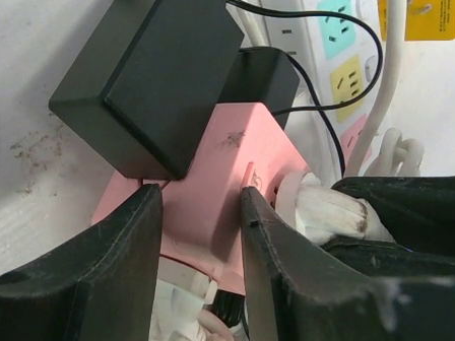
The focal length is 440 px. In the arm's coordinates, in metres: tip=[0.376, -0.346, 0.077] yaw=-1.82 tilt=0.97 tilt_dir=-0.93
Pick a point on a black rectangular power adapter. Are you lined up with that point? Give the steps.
Black rectangular power adapter: at (134, 99)
Going straight down, the gripper lands at: (198, 193)
Error right in the image ≈ -0.019 m
Error up in the image ≈ 0.032 m
Image right, in the arm's axes = (cos(yaw), sin(yaw)) = (cos(-1.82), sin(-1.82)) = (-0.247, -0.969)
Image up, in the arm's axes = (-sin(yaw), cos(yaw)) = (0.969, -0.247)
Move = error right × image right + error up × image up = -0.019 × (-0.247, -0.969) + 0.032 × (0.969, -0.247) = (0.036, 0.011) m
New position = tip + move = (0.376, -0.346) + (0.036, 0.011) = (0.412, -0.335) m
Distance to move = √(0.036² + 0.011²) = 0.038 m
Lined up (within 0.02 m)? 0.038 ≥ 0.02, so no
